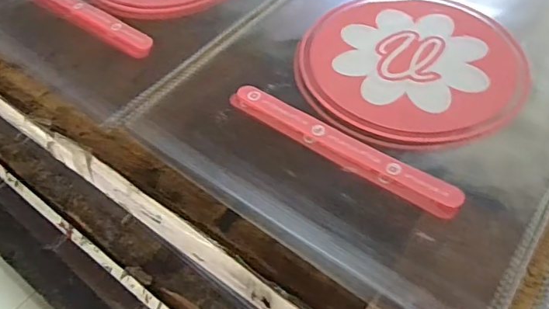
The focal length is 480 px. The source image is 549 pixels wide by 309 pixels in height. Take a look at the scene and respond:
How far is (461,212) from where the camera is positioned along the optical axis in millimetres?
270

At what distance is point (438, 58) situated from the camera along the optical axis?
13.67 inches

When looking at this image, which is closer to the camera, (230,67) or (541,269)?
(541,269)

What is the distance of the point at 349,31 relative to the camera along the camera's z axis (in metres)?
0.375

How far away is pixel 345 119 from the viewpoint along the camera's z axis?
320 mm

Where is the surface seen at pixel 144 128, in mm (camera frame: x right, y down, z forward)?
(-89, -19, 330)

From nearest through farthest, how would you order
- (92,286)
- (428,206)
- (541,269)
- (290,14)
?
(541,269) < (428,206) < (290,14) < (92,286)

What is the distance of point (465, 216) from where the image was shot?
268mm

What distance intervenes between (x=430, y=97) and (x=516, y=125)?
0.184 feet

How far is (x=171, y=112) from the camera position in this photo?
0.337 m

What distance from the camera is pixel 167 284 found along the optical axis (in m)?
0.619

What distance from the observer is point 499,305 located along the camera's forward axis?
232 millimetres

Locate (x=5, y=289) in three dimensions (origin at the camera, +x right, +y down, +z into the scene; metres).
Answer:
(-1.004, 0.495, 1.856)

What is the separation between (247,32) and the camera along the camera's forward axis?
383 millimetres

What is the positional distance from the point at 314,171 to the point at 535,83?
0.170 metres

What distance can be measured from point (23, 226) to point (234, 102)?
39.72 inches

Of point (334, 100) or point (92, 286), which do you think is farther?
point (92, 286)

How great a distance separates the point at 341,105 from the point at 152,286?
399 mm

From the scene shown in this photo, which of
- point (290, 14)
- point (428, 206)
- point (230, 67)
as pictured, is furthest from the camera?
point (290, 14)

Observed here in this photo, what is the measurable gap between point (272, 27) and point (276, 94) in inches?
2.97

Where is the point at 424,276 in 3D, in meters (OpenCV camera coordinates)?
(0.076, 0.060, 0.248)

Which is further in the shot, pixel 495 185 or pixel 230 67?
pixel 230 67

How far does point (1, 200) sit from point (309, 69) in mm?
1153
